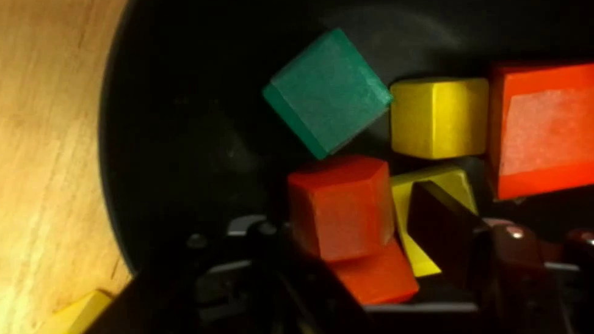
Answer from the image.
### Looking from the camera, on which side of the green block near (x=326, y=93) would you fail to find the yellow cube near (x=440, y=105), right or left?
left

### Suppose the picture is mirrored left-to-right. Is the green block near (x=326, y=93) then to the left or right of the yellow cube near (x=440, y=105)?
right

